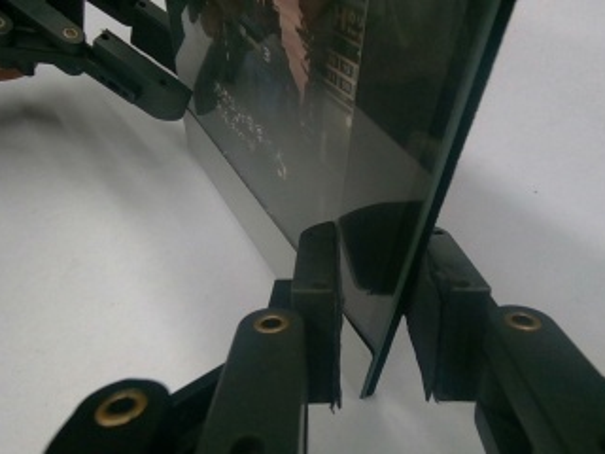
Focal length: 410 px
(1) How far does the camera sit from the surface at (65, 38)?
Solution: about 6.7 in
(2) The surface at (239, 154) and the surface at (524, 326): which is further from the camera?
Solution: the surface at (239, 154)
(3) What is the depth value of the surface at (428, 182)?
Solution: about 2.5 in
(4) Estimate depth: the surface at (74, 159).
Solution: about 9.2 in
